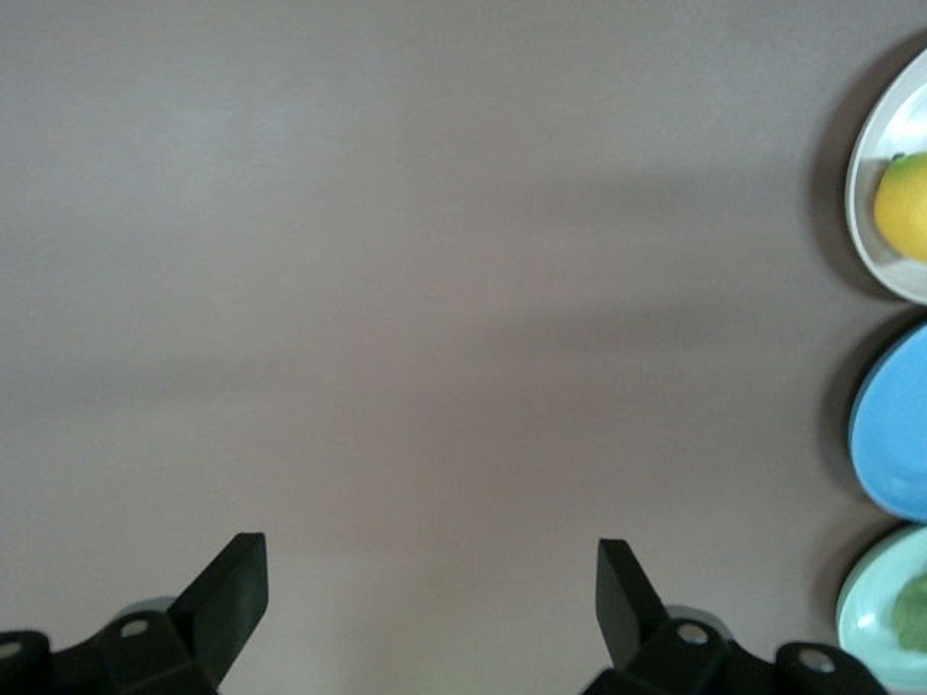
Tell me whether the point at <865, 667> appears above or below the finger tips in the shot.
below
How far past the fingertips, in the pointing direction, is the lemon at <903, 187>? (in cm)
22.1 cm
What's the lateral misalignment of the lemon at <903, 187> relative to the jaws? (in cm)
right by 29.9 cm
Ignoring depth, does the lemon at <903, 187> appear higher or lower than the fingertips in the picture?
higher
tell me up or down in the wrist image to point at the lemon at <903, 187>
up
